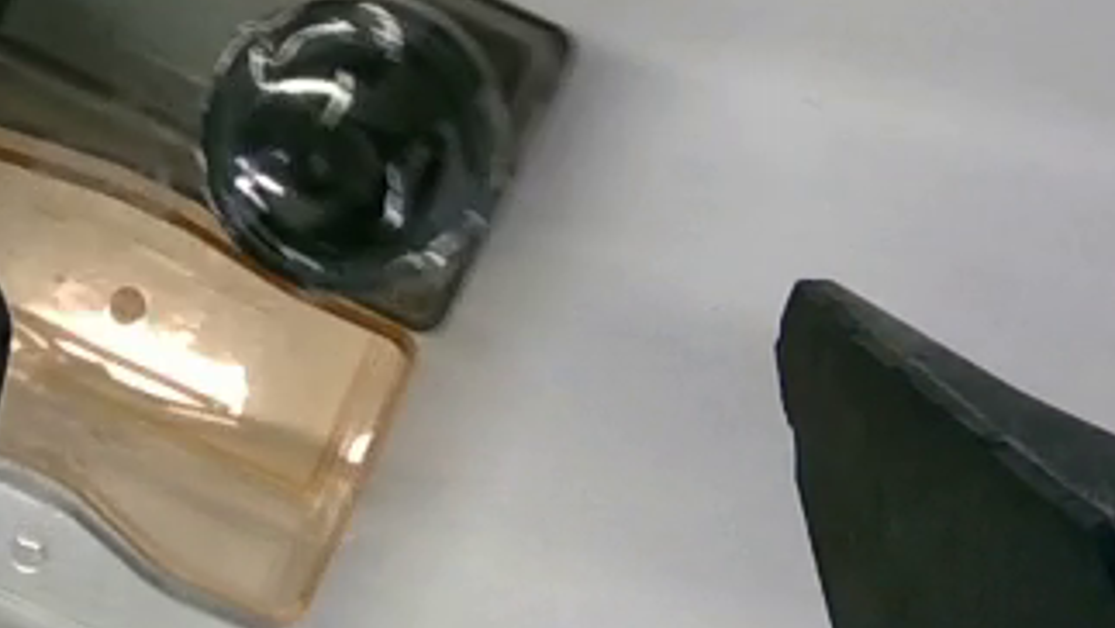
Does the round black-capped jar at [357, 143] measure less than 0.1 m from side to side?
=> Yep
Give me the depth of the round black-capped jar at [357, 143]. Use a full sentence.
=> In this image, the depth of the round black-capped jar at [357, 143] is roughly 10.6 in.
